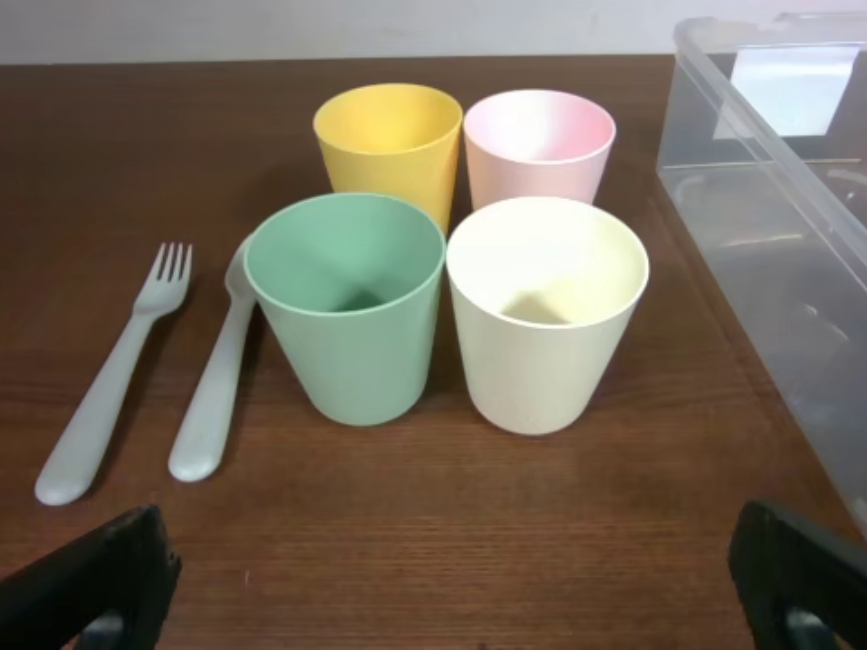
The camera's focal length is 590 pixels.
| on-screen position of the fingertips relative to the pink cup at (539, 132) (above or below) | Below. |
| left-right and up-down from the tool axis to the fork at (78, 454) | 17 centimetres to the left and 9 centimetres down. |
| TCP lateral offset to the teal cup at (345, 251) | 5 centimetres to the left. |
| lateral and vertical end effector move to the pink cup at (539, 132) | 4 centimetres to the right and 3 centimetres up. |
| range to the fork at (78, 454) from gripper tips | 23 centimetres. |
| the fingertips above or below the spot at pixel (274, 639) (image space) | Above. |
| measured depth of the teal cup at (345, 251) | 27 centimetres. |
